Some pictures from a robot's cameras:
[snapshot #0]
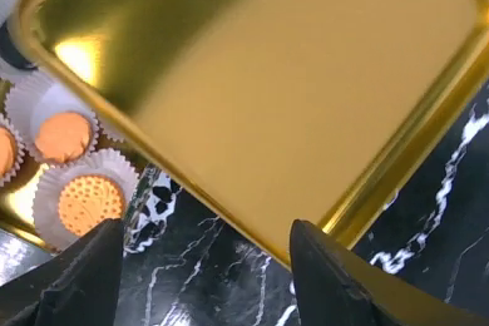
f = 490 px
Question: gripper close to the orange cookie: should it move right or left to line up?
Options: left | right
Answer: left

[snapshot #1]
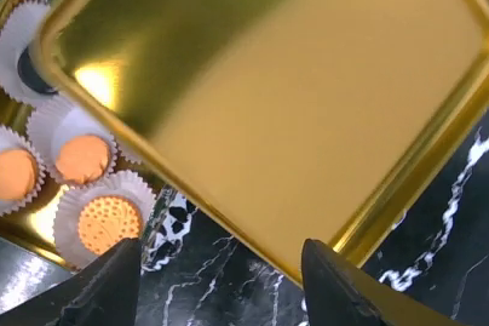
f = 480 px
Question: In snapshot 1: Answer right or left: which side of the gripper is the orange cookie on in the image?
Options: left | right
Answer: left

